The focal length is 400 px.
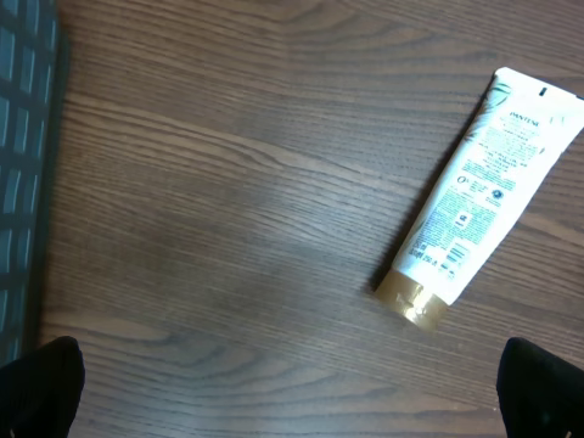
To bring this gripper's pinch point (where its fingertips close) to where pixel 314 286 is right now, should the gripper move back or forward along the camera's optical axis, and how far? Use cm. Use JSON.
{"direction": "forward", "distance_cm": 21.8}

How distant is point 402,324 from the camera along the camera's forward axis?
0.32 m

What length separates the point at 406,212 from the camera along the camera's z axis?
0.32 meters

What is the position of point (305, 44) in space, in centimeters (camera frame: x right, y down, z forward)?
(1.1, -13.9, 31.4)

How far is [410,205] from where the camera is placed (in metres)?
0.32

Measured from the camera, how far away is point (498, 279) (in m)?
0.32

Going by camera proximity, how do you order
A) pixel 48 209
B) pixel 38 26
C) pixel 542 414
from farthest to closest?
1. pixel 48 209
2. pixel 38 26
3. pixel 542 414

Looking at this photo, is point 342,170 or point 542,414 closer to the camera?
point 542,414

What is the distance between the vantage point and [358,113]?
31.6 centimetres

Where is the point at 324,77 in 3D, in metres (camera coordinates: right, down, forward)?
(0.026, -0.113, 0.315)

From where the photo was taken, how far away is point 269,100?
31.2 cm

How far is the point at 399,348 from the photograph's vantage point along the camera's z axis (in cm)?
31.6

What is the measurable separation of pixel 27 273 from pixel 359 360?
252 mm

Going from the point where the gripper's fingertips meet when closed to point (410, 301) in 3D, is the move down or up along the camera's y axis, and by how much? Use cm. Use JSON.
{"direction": "down", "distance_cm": 2.2}

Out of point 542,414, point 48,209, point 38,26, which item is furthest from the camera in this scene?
point 48,209

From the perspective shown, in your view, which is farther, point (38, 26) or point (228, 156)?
point (228, 156)

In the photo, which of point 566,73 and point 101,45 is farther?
point 566,73

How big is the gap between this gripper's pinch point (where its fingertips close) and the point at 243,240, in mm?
218

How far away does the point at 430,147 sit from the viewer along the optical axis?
31.9cm

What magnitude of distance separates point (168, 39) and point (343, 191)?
0.18 metres

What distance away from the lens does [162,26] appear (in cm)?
30.8

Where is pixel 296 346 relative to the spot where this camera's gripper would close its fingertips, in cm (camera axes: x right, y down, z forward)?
(0.6, 6.6, 21.6)

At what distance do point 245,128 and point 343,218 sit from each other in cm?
10.5

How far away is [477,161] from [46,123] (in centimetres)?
30.7

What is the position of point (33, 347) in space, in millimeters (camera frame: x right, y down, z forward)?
(-199, 99, 297)

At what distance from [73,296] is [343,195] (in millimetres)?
226

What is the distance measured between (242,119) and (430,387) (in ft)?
0.85
